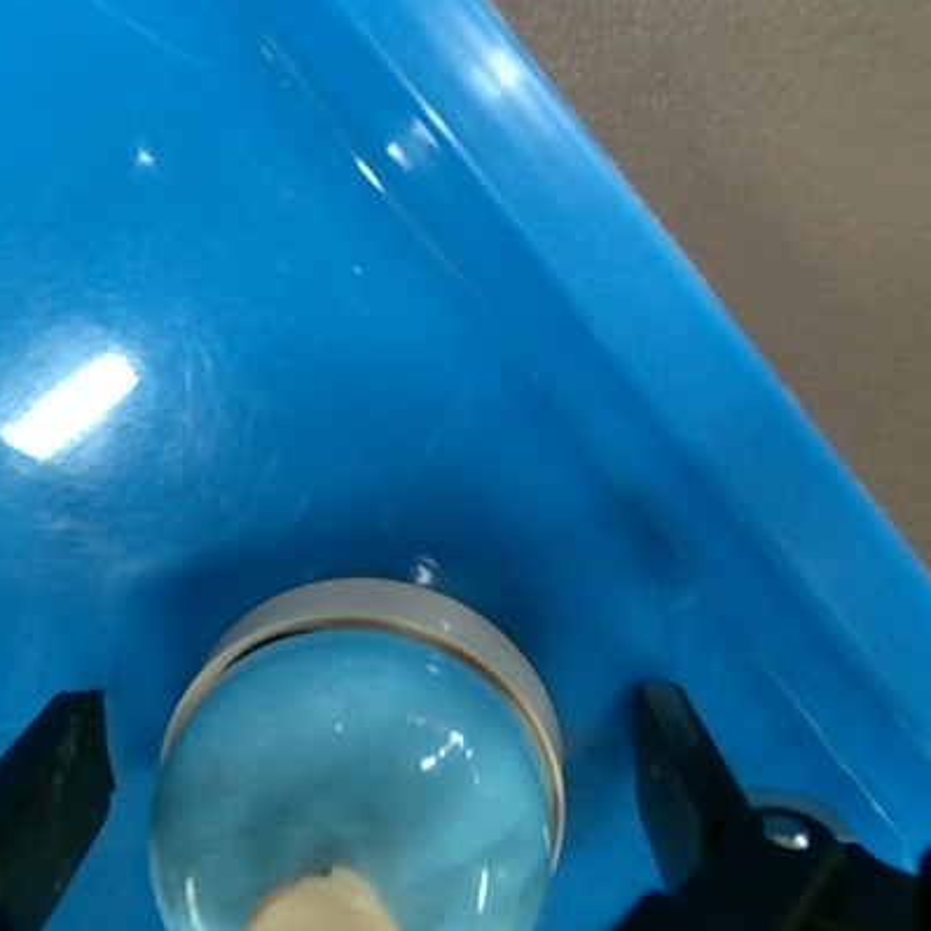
**Robot, is the light blue bell located at (356, 747) under 25 millimetres from your finger tips?**
no

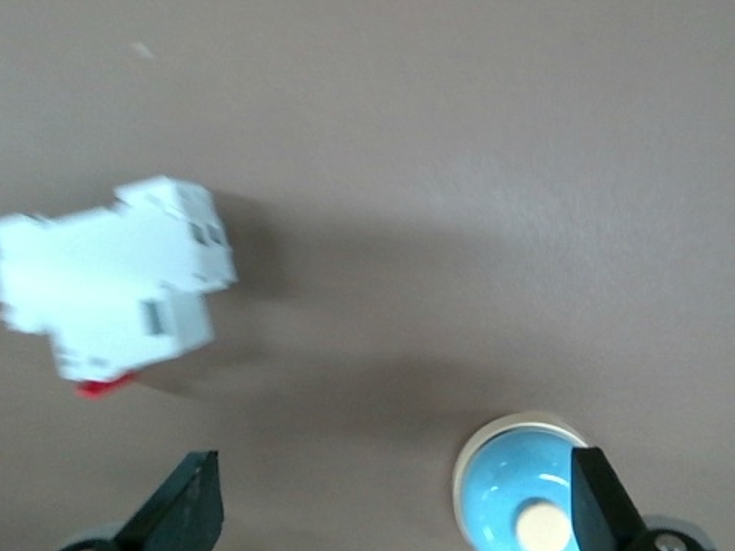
**Robot, is the bell located at (524, 519) under 160 millimetres from your finger tips?**
yes

